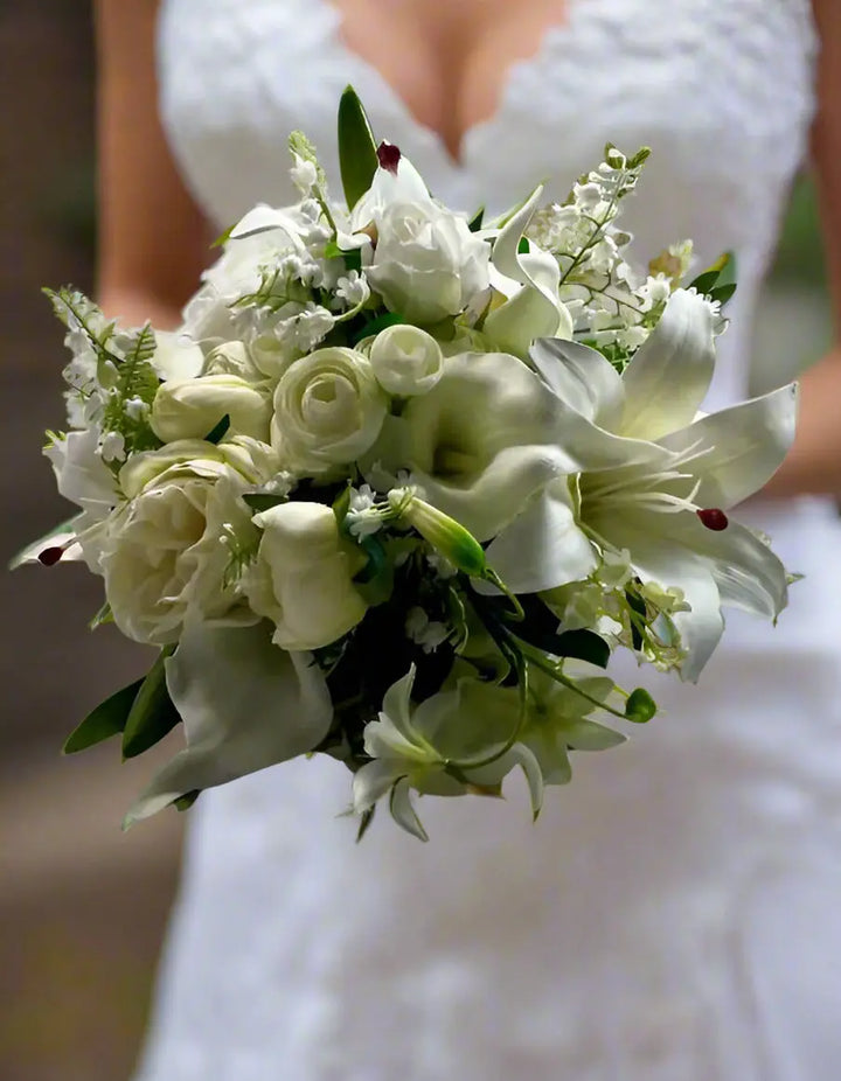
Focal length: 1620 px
The width of the green leaf at (355, 148) is 1.4 centimeters.
The green leaf at (355, 148) lies at a distance from the white lily at (667, 473) of about 17.7 centimeters.
The estimated width of the bridal bouquet at (410, 487) is 27.7 centimeters.
From the lens, the bridal bouquet at (410, 487) is about 54.1 centimeters away.
